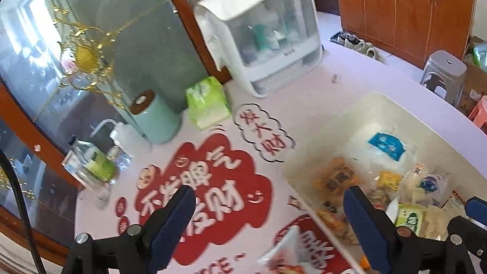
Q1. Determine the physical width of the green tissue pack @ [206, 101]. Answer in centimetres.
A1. 10.5 cm

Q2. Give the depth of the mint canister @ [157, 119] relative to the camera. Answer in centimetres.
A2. 49.3 cm

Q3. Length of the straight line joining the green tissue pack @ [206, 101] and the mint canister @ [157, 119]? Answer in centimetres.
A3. 14.8 cm

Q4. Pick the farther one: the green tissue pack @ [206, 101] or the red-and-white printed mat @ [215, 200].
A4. The green tissue pack

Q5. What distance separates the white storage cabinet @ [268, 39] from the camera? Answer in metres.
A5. 0.457 m

